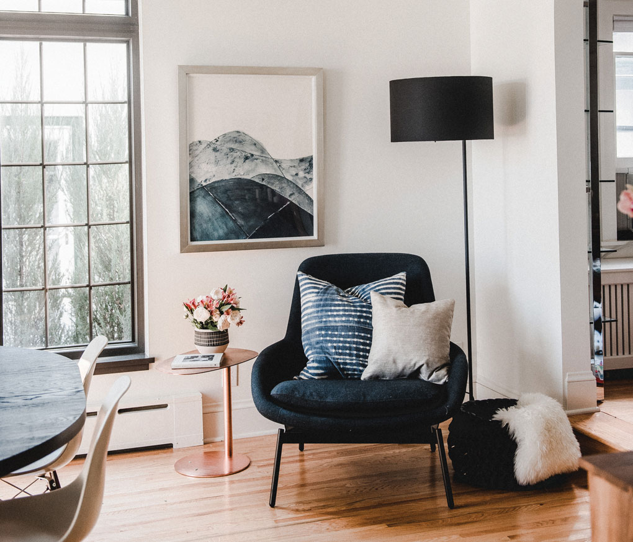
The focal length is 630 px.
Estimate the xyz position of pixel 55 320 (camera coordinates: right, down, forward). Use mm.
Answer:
(-1440, 276, 3465)

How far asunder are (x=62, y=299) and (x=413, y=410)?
6.64 feet

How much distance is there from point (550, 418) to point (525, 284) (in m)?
0.91

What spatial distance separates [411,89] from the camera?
3.29m

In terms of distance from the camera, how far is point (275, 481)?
2.78 m

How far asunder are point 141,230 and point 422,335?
1.67 metres

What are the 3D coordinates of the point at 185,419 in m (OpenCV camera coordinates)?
(-0.72, 0.82, 3.47)

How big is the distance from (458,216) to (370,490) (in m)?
1.85

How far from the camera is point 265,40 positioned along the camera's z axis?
358 cm

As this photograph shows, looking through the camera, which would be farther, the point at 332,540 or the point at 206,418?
the point at 206,418

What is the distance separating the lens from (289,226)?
3.67 metres

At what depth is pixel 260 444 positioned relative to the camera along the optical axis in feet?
11.6

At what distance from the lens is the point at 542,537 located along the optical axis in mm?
2469

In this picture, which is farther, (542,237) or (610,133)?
(610,133)

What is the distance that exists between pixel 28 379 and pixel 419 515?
1664 millimetres

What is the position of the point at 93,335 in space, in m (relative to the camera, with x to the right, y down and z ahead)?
(-1.25, 0.36, 3.53)

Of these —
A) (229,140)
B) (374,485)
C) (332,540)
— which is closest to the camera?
(332,540)

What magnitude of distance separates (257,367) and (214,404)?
2.61 ft

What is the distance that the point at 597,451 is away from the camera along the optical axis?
9.90 ft

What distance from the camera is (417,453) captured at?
3.35 m

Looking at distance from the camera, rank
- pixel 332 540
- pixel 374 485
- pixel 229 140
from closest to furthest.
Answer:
pixel 332 540 < pixel 374 485 < pixel 229 140

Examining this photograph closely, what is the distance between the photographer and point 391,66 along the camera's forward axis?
3797 mm

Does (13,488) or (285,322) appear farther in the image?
(285,322)
